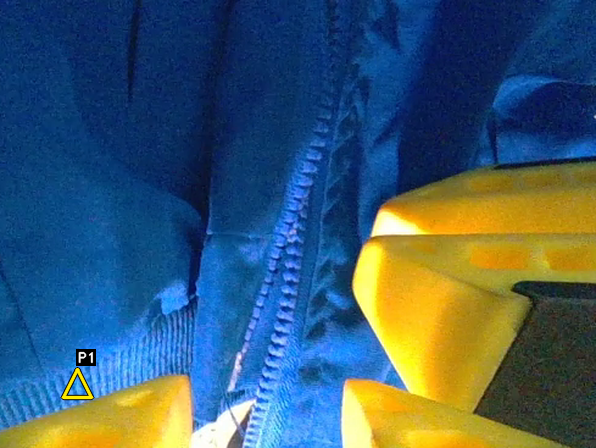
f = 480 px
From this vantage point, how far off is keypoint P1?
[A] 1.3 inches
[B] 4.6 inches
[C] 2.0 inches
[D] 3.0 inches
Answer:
B
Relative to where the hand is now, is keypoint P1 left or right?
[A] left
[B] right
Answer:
A
